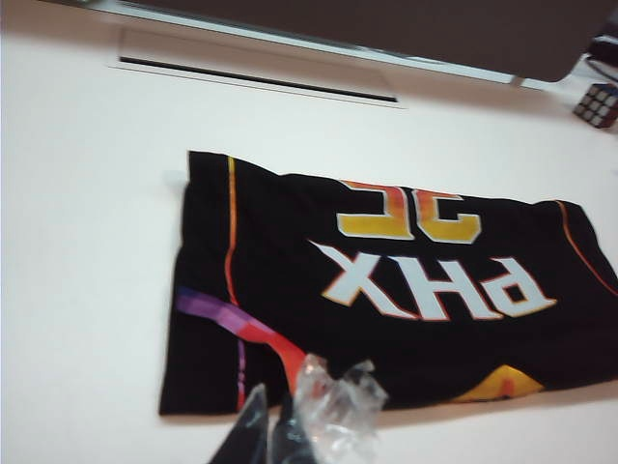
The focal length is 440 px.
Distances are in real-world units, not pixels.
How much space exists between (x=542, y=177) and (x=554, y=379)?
356 millimetres

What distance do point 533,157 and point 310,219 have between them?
42.1 cm

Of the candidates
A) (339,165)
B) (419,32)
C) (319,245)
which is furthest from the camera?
(419,32)

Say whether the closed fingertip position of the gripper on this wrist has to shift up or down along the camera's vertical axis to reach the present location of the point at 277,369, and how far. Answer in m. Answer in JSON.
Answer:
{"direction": "down", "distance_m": 0.048}

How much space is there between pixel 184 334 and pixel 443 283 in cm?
22.2

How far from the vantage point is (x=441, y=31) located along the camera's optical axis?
718 millimetres

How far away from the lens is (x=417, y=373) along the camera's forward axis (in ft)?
0.99

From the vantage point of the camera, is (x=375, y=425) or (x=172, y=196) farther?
(x=172, y=196)

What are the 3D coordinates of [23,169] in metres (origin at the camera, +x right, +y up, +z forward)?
(-0.236, 0.051, 0.354)

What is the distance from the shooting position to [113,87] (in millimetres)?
475

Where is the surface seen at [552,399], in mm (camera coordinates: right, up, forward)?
(179, -127, 335)

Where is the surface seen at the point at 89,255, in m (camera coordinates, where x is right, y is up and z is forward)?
(-0.161, -0.016, 0.311)

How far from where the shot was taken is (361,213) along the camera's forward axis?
41.6 centimetres

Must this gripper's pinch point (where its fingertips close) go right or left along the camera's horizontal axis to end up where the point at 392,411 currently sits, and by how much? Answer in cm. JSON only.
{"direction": "right", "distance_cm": 5.9}

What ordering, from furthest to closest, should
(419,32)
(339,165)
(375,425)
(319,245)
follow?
(419,32), (339,165), (319,245), (375,425)

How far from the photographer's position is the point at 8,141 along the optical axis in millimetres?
371

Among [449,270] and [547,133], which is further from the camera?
[547,133]

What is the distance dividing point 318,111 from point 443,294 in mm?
301

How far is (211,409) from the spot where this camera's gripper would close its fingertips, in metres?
0.18

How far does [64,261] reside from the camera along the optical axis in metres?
0.30

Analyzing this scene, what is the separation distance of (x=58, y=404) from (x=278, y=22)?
0.59m

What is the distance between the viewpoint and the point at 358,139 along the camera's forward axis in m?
0.54

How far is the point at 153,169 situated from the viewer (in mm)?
396

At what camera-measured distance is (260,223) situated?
372mm

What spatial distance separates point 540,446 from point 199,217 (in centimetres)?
30.1

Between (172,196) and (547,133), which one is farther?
(547,133)

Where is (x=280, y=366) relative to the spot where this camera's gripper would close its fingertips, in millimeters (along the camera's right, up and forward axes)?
(-14, -46, 181)
